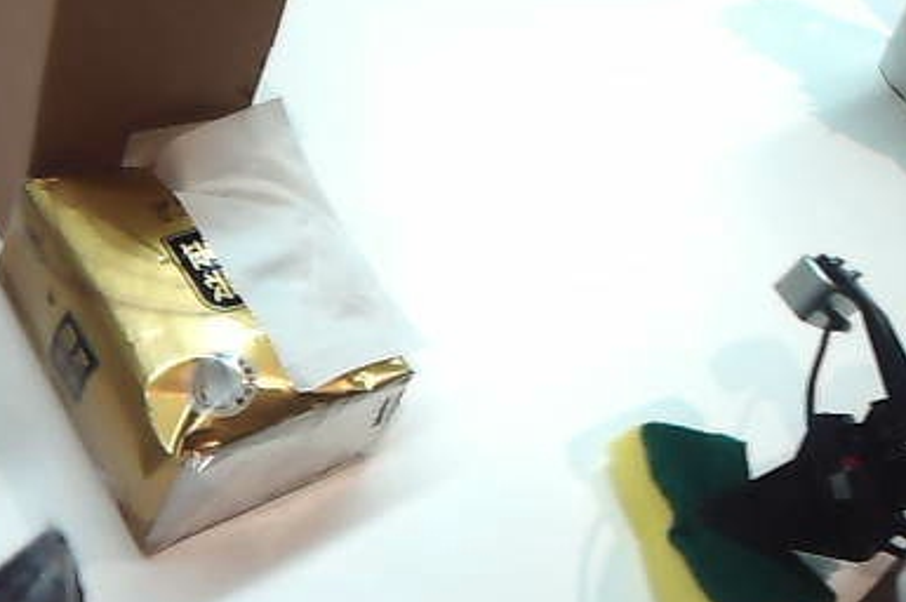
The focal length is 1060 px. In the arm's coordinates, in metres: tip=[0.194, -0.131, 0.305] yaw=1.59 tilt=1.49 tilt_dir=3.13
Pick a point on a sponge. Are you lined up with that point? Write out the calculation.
Sponge: at (714, 542)
Where the gripper would land, going straight down: below the picture
Gap right in the picture ~ 0.178 m
Gap up in the picture ~ 0.237 m
Picture right, in the arm's axes = (cos(yaw), sin(yaw)) = (cos(1.59), sin(1.59)) = (-0.019, 1.000)
Picture up, in the arm's axes = (-sin(yaw), cos(yaw)) = (-1.000, -0.019)
Move = gap right * picture right + gap up * picture up = 0.178 * (-0.019, 1.000) + 0.237 * (-1.000, -0.019) = (-0.240, 0.173) m
New position = tip + move = (0.194, -0.131) + (-0.240, 0.173) = (-0.046, 0.042) m
Distance to move = sqrt((-0.240)**2 + 0.173**2) = 0.296 m
Lined up (within 0.02 m)? 0.296 >= 0.02, so no
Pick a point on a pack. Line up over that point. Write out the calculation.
Pack: at (175, 356)
Where the gripper would land, going straight down: below the picture
Gap right in the picture ~ -0.058 m
Gap up in the picture ~ 0.210 m
Picture right, in the arm's axes = (cos(yaw), sin(yaw)) = (cos(1.59), sin(1.59)) = (-0.019, 1.000)
Picture up, in the arm's axes = (-sin(yaw), cos(yaw)) = (-1.000, -0.019)
Move = gap right * picture right + gap up * picture up = -0.058 * (-0.019, 1.000) + 0.210 * (-1.000, -0.019) = (-0.209, -0.062) m
New position = tip + move = (0.194, -0.131) + (-0.209, -0.062) = (-0.015, -0.193) m
Distance to move = sqrt((-0.209)**2 + (-0.062)**2) = 0.218 m
Already lined up (within 0.02 m)? 0.218 >= 0.02, so no
